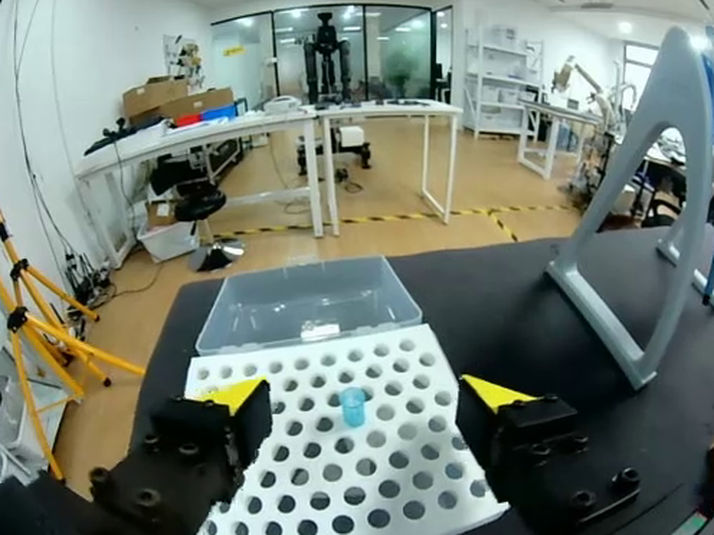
the tip box seen at column 317, row 483 camera distance (inches): 4
the point at column 428, row 89 z-depth (inches): 198
the point at column 295, row 485 range from camera (inches): 4
less depth (the point at column 252, row 157 vs the point at column 518, row 363): point at column 518, row 363
more remote of the point at column 452, row 75 and the point at column 379, row 206: point at column 452, row 75
